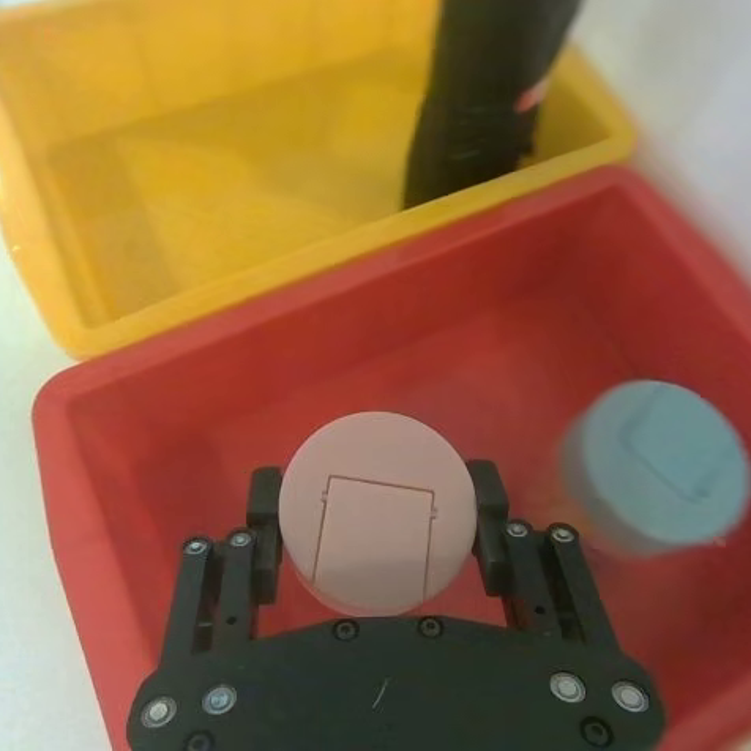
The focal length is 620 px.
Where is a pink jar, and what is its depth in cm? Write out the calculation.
Location: (371, 511)
Opposite edges: (280, 513), (477, 513)
Span in the image = 477 - 280 = 197 px
Physical span: about 5.1 cm
Distance = focal length * physical span / span in the image = 620 * 5.1 / 197 = 16.1 cm
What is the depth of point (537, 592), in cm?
14.0
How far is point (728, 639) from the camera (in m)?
0.204
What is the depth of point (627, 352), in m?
0.267
